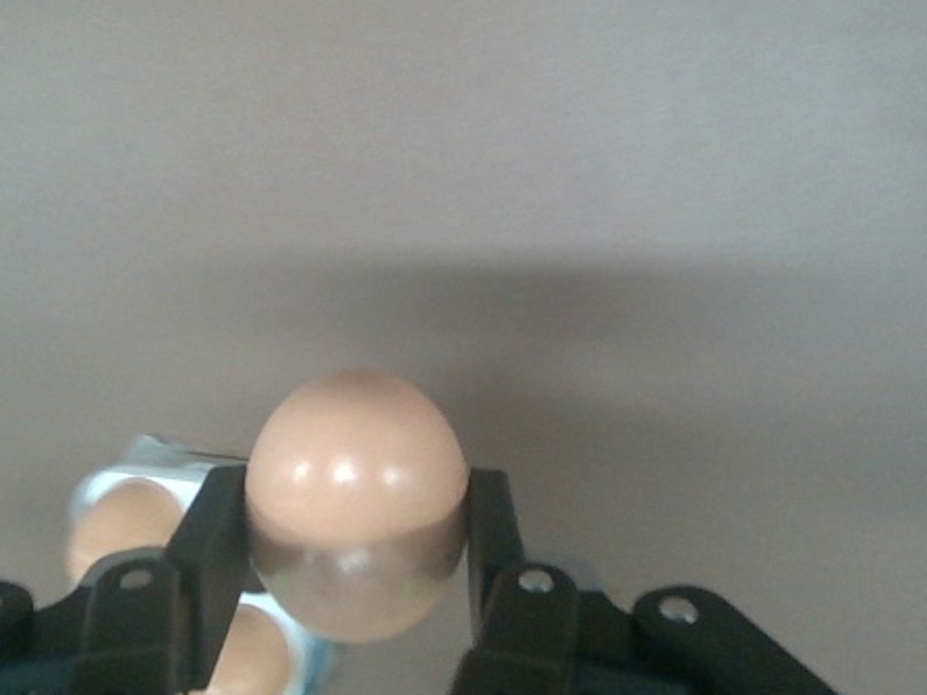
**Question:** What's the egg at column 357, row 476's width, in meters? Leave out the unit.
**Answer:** 0.038

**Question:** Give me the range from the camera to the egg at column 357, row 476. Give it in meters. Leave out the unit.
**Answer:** 0.134

